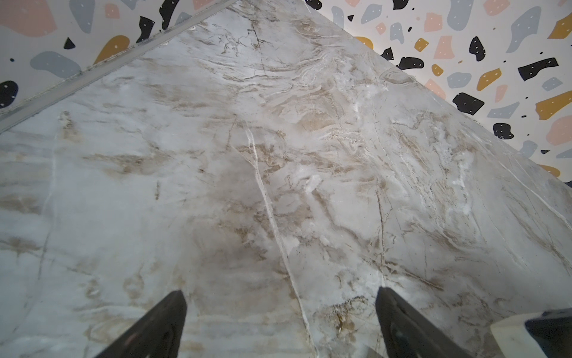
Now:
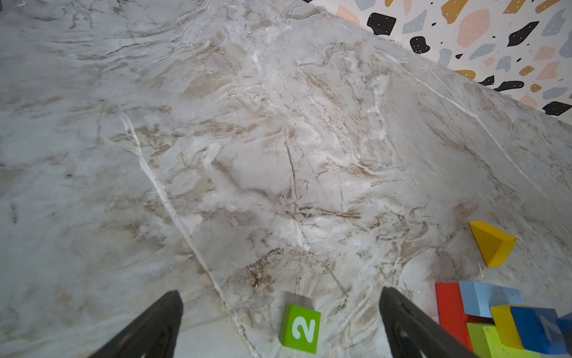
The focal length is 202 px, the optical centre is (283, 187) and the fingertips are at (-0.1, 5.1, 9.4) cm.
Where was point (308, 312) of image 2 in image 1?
out of view
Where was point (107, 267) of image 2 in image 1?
[217, 263]
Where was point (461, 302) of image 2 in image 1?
out of view
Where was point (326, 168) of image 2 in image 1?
[412, 228]
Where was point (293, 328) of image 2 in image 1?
out of view
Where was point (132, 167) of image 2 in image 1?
[248, 177]
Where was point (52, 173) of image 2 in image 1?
[190, 165]
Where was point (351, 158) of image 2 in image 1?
[436, 225]
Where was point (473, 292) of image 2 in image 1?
out of view
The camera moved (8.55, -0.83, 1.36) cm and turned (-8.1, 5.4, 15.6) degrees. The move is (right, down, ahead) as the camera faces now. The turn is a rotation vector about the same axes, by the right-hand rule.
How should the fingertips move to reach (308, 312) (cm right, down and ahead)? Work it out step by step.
In image 1: out of view, so can't triangulate
Depth by eye ≈ 17.9 cm
Right of the camera ≈ 2.2 cm
Down from the camera ≈ 10.3 cm
Offset = (right, down, depth) - fingertips = (2.2, 10.3, 17.9) - (-0.1, 5.1, 9.4) = (2.3, 5.2, 8.5) cm
Would closing now pinch that exact spot? no
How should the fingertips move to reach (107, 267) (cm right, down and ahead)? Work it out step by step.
In image 1: (217, 263)
Lens distortion: small
With the camera's turn undone = (217, 263) rotated by (8.1, -5.4, -15.6) degrees = (218, 251)
Parallax in x = 218 - 107 = 111 px
Pixels from centre = 218 - 283 = -65 px
Depth = (focal length × move right - pixels from centre × move ahead) / parallax = (202 × 8.55 - (-65) × 1.36) / 111 = (1727.1 - (-88.4)) / 111 = 1815.5 / 111 = 16.4 cm
Right of the camera ≈ -14.3 cm
Down from the camera ≈ 6.0 cm
Offset = (right, down, depth) - fingertips = (-14.3, 6.0, 16.4) - (-0.1, 5.1, 9.4) = (-14.2, 0.9, 7.0) cm
Would closing now pinch that exact spot? no
